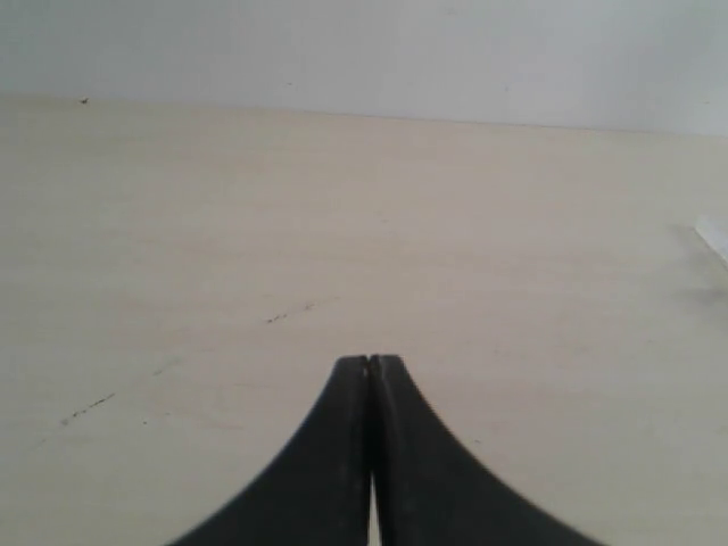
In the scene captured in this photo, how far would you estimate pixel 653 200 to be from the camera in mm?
554

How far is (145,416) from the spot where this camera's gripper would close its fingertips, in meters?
0.228

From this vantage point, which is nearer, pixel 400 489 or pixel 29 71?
pixel 400 489

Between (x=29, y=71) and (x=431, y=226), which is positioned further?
(x=29, y=71)

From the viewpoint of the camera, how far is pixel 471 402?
330 millimetres

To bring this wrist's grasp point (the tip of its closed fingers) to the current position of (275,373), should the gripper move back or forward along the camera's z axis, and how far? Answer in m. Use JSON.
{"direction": "forward", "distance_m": 0.216}

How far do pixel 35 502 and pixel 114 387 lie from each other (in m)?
0.069

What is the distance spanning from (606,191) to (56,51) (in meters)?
0.596

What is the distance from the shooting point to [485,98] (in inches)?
25.96

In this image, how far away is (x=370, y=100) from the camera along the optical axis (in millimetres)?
658

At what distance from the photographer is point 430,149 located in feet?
1.992

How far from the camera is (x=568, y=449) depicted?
0.310m

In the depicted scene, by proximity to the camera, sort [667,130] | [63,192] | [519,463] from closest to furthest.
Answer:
[519,463], [63,192], [667,130]

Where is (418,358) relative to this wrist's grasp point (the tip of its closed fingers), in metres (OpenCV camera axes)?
(0.034, 0.039, 0.236)

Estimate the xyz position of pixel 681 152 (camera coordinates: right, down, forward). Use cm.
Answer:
(36.8, -10.9, 65.1)

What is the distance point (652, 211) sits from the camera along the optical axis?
537 mm

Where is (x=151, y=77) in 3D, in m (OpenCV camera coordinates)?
(-0.235, -0.190, 0.631)

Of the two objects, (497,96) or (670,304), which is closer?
(670,304)

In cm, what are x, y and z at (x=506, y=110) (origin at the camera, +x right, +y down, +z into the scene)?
(17.2, -16.3, 67.0)

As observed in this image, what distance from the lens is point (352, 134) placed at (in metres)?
0.620

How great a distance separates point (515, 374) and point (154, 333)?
0.228 metres

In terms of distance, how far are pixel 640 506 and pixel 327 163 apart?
0.390 metres

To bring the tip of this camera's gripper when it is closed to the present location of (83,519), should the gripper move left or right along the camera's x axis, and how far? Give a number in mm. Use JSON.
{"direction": "left", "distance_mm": 129}

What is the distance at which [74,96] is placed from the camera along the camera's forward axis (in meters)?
0.641

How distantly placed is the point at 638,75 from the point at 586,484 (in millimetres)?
516

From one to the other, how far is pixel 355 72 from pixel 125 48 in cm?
25.0

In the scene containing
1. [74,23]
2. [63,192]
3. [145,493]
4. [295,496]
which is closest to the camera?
[295,496]
